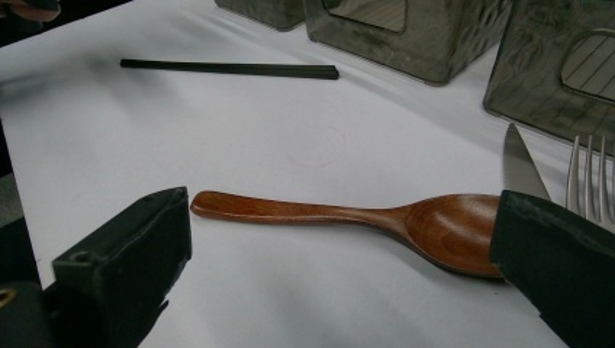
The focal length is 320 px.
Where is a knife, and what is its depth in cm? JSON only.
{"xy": [524, 168], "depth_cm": 16.8}
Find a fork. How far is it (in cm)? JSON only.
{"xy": [589, 189], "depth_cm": 15.4}
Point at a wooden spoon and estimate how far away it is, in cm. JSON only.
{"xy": [348, 221], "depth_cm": 15.7}
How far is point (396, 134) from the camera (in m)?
0.202
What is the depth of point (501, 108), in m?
0.195
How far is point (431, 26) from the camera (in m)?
0.204
